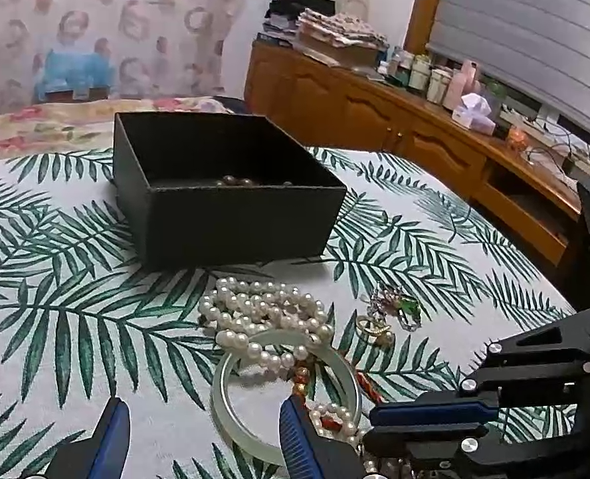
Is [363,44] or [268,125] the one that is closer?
[268,125]

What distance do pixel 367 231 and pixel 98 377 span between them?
0.246m

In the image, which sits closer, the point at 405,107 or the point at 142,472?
the point at 142,472

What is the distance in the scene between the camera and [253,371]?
19.2 cm

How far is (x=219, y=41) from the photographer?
203.7cm

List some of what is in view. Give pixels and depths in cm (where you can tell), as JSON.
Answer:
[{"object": "pale green bangle", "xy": [284, 392]}, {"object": "wooden sideboard", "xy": [406, 132], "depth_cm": 148.5}, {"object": "black open box", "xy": [227, 192], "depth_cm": 21.9}]

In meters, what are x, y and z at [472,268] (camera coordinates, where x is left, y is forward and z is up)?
(-0.166, 0.356, -0.020)

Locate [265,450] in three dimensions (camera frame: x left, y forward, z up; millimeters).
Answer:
(10, 155, -88)

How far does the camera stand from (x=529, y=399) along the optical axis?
16.2 centimetres

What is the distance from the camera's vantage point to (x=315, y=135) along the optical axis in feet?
6.211

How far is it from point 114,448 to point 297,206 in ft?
0.604

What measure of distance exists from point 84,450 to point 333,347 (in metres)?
0.147

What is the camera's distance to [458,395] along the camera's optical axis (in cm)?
17.0

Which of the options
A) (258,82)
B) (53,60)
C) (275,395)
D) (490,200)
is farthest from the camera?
(258,82)

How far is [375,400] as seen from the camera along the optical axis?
0.652ft

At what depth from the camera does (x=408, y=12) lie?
5.963ft

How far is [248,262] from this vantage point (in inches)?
10.22
